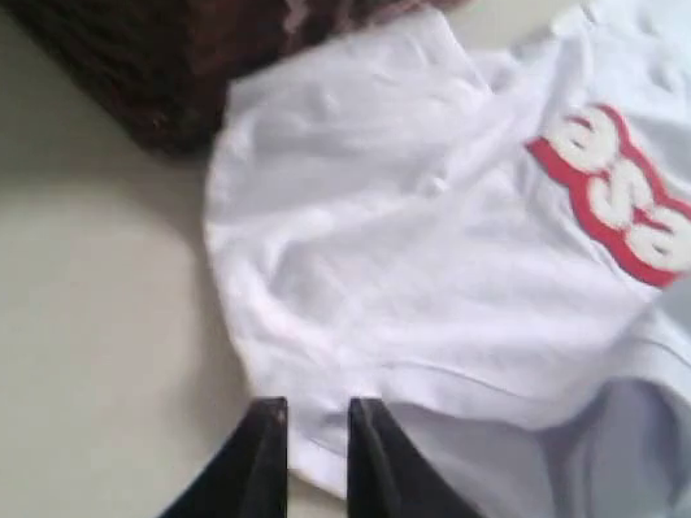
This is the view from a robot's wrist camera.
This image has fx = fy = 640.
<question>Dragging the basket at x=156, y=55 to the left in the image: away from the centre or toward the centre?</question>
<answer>away from the centre</answer>
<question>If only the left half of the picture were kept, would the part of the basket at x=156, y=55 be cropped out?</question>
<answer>no</answer>
